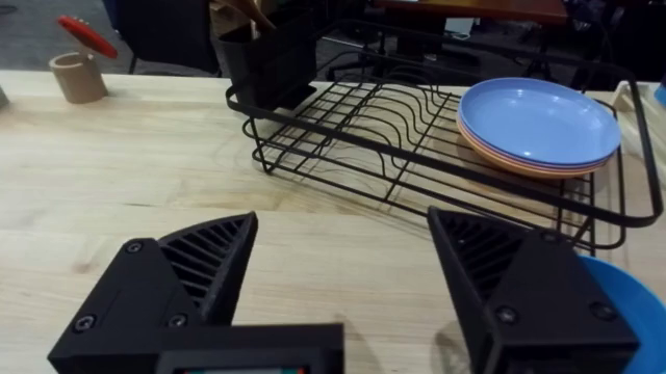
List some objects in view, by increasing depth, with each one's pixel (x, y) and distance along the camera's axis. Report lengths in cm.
orange plate: [503, 161], 40.0 cm
blue plate: [531, 119], 47.8 cm
black utensil holder: [281, 61], 48.7 cm
black wire dish rack: [393, 139], 50.3 cm
red utensil: [80, 30], 50.8 cm
wooden cup: [79, 79], 56.0 cm
black chair: [177, 32], 151.8 cm

